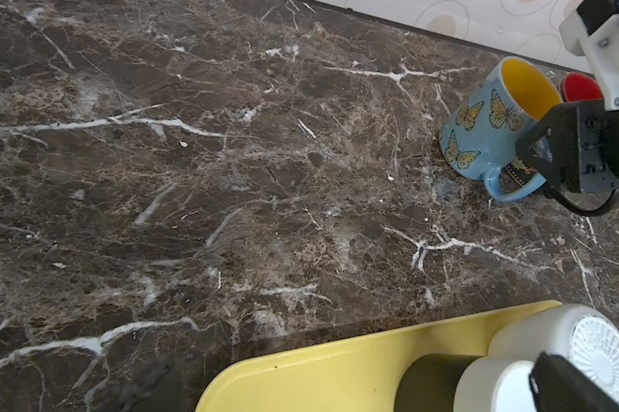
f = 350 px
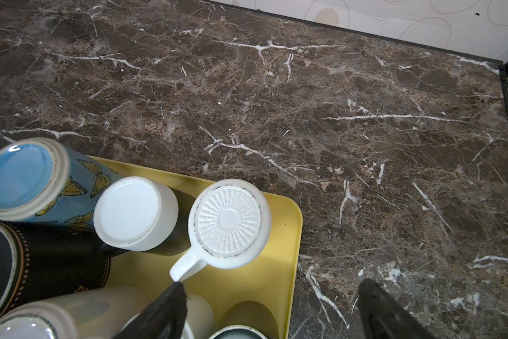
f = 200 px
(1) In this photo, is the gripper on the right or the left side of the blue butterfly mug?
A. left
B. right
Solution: B
